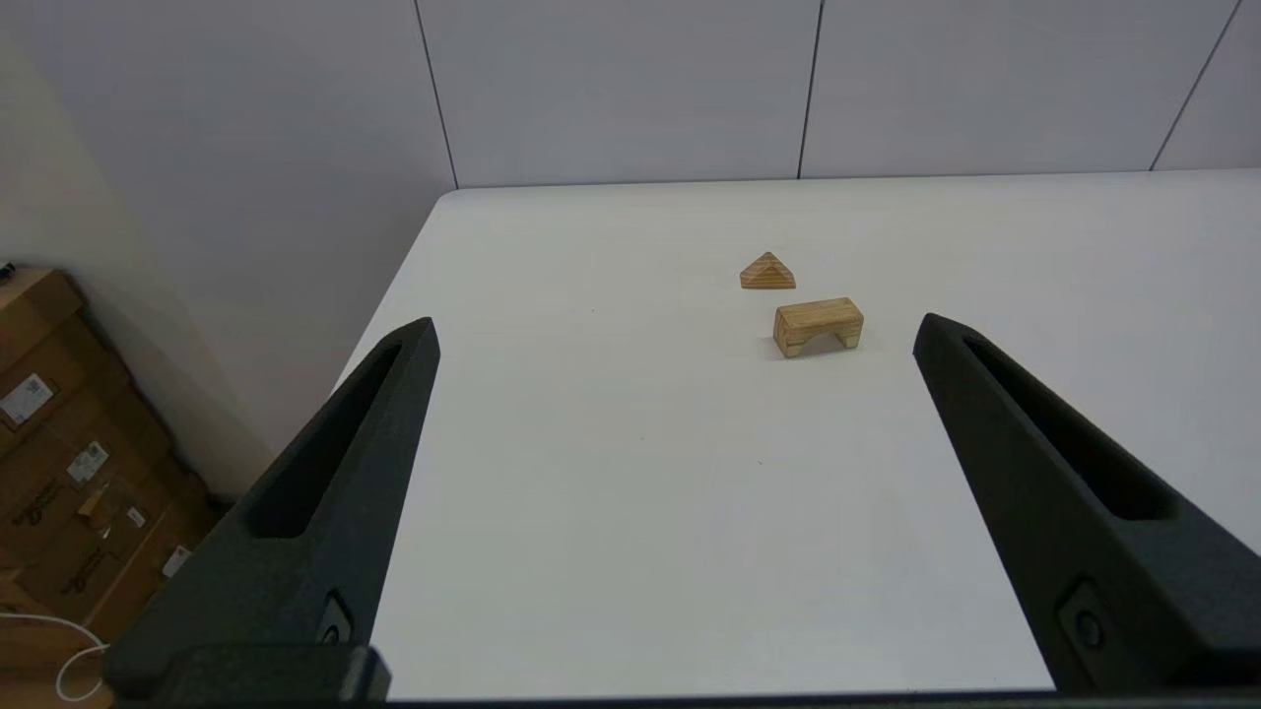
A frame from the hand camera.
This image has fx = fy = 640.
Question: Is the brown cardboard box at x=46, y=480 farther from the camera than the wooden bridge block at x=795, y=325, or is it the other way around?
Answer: the brown cardboard box

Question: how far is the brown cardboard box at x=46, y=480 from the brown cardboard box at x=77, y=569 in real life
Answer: 15.7 centimetres

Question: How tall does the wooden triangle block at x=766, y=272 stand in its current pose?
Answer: 1.6 centimetres

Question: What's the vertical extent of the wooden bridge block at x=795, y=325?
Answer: 3.1 centimetres

